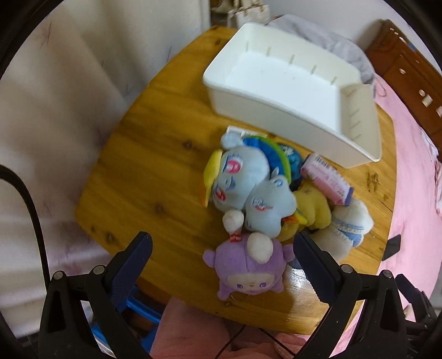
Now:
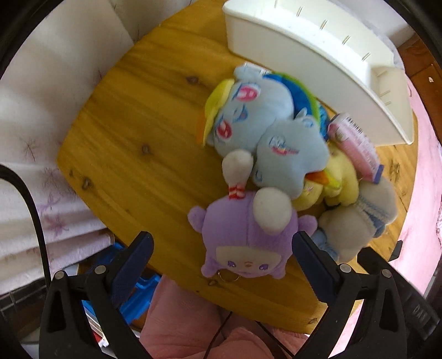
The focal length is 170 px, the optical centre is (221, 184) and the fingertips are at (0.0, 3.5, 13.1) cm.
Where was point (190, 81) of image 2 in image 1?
[185, 145]
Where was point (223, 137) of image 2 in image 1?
[220, 200]
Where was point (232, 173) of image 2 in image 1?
[230, 226]
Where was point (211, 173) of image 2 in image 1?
[215, 223]
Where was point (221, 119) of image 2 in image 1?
[216, 187]
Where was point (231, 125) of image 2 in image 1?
[225, 192]
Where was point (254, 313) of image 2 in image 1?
[267, 322]
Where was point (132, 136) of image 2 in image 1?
[145, 197]
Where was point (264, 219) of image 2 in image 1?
[256, 254]
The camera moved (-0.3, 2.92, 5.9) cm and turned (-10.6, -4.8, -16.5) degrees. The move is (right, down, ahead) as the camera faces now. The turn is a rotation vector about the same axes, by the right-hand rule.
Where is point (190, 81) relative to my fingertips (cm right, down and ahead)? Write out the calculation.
In image 1: (185, 145)
Lens distortion: too large to triangulate
Estimated depth ≈ 21.1 cm
Right of the camera ≈ -4.5 cm
Down from the camera ≈ -15.0 cm
From the fingertips = (right, down, depth) − fingertips = (-4.5, -15.0, 21.1) − (0.0, 3.5, 13.1) = (-4.5, -18.5, 8.0) cm
Is that point where the fingertips would close? no
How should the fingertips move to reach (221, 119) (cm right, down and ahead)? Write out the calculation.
In image 1: (216, 187)
Lens distortion: too large to triangulate
Estimated depth ≈ 15.3 cm
Right of the camera ≈ 0.0 cm
Down from the camera ≈ -6.2 cm
From the fingertips = (right, down, depth) − fingertips = (0.0, -6.2, 15.3) − (0.0, 3.5, 13.1) = (0.0, -9.7, 2.2) cm
Is that point where the fingertips would close? no
